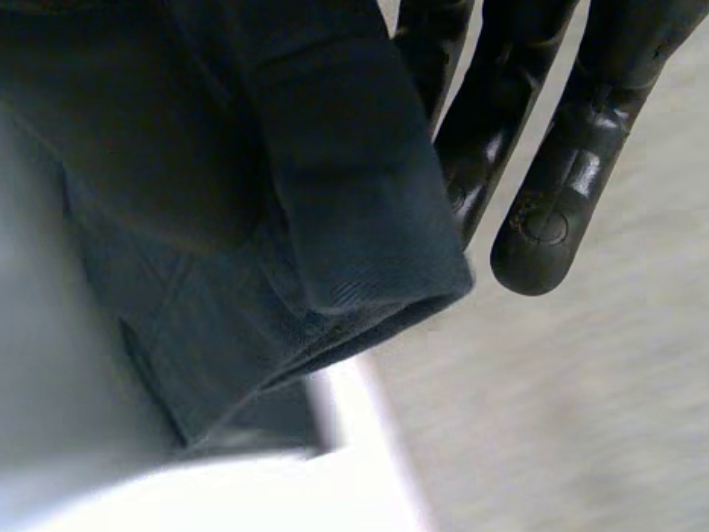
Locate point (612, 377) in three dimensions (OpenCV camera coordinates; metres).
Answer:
(0.214, 0.093, 0.497)

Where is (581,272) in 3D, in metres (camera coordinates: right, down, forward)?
(0.192, 0.006, 0.509)

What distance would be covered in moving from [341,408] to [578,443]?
20.2 centimetres

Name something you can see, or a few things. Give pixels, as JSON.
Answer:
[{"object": "garment", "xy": [362, 177]}]

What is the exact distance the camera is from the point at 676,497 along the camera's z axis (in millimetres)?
478

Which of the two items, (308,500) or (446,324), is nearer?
(308,500)

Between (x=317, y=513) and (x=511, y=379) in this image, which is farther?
(x=511, y=379)

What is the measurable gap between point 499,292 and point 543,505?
186 millimetres

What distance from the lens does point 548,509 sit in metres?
0.507

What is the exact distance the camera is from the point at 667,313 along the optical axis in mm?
487

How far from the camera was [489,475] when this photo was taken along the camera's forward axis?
523mm

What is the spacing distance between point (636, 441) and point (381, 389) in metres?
0.220

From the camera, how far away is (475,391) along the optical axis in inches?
20.89

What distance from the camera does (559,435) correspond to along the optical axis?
0.508 m

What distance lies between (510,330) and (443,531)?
0.626ft

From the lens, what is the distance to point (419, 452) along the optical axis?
544mm

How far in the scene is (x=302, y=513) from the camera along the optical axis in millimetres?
377
